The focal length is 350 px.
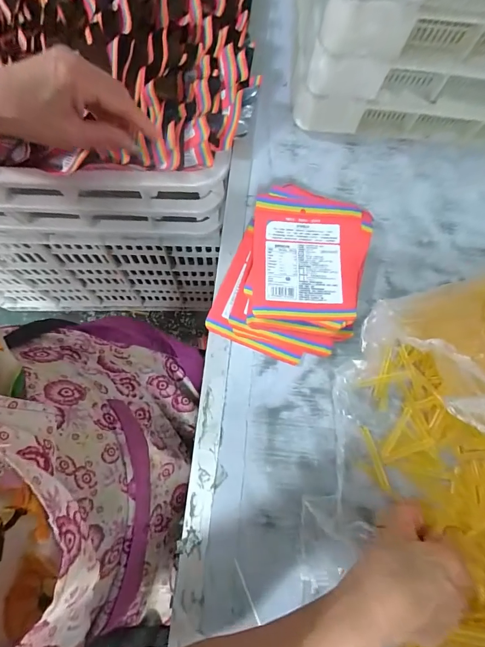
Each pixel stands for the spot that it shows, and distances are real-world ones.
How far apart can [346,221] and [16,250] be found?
0.632m

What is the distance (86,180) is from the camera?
43.3cm

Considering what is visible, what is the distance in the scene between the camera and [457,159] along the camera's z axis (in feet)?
1.454

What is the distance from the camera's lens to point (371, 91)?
15.07 inches

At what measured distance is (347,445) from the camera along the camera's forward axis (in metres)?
0.348

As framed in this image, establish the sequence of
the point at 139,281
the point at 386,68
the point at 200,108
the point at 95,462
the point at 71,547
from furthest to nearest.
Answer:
the point at 139,281, the point at 200,108, the point at 386,68, the point at 95,462, the point at 71,547

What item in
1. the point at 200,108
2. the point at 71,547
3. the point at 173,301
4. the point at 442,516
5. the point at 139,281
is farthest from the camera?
the point at 173,301

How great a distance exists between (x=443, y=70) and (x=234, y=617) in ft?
1.850

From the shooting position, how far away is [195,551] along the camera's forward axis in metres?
0.321

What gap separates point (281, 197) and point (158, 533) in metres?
0.369

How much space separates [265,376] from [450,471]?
0.651ft

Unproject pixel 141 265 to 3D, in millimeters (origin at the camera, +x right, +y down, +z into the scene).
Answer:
(-219, -127, 758)

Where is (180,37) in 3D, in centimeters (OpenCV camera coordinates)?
(-8.2, -37.6, 45.9)

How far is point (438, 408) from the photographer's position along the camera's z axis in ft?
1.156

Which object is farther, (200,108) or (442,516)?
(200,108)

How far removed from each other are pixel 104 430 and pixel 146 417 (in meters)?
0.063

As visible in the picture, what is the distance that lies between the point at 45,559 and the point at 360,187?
46.5 cm

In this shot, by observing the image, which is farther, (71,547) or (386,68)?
(386,68)

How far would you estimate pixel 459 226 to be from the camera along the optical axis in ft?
1.400

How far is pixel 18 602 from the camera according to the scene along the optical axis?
21.2 centimetres

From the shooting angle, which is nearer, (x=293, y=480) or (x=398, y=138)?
(x=293, y=480)

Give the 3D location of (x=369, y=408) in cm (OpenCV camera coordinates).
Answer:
(13.1, 8.8, 36.0)

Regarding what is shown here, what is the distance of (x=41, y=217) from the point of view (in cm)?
54.5
